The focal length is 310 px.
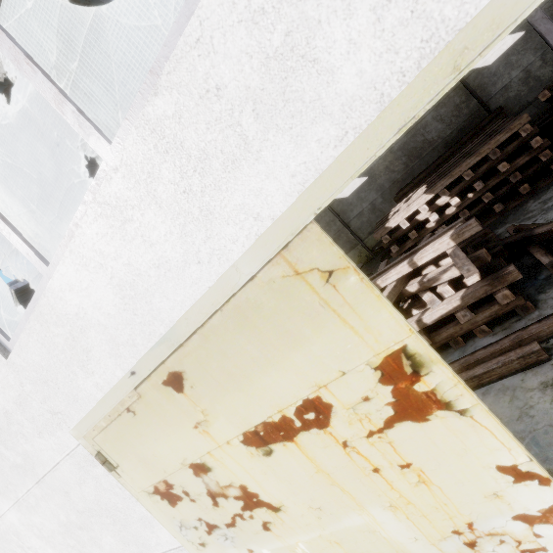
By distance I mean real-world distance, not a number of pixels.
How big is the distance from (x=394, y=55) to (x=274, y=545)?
3.10 m

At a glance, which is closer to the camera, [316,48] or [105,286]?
[316,48]

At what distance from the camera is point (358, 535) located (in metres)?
2.02

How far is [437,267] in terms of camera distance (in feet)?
22.3

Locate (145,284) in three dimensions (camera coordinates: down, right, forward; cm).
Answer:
(4, -78, 189)

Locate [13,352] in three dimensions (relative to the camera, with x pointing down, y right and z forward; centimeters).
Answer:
(64, -222, 268)

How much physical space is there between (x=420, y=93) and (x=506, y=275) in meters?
5.68

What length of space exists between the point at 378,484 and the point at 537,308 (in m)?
5.56

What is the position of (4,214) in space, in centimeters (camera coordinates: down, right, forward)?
(-44, -193, 224)

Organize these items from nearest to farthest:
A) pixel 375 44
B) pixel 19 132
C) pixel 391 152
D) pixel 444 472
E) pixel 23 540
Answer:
pixel 375 44 → pixel 444 472 → pixel 23 540 → pixel 19 132 → pixel 391 152

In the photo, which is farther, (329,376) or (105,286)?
(105,286)

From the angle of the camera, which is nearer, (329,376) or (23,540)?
(329,376)

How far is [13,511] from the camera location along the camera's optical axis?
411 centimetres

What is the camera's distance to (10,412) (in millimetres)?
3112

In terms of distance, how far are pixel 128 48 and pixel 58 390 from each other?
575 centimetres

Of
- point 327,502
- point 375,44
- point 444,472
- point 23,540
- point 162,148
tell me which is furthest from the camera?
point 23,540

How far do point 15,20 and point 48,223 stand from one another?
5.06 metres

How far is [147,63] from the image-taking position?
6107mm

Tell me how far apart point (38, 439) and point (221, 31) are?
12.5 feet

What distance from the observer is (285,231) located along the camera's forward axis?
1.43m

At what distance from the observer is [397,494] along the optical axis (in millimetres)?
1786

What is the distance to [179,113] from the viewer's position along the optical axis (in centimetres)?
142

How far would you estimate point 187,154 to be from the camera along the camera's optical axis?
1.48m
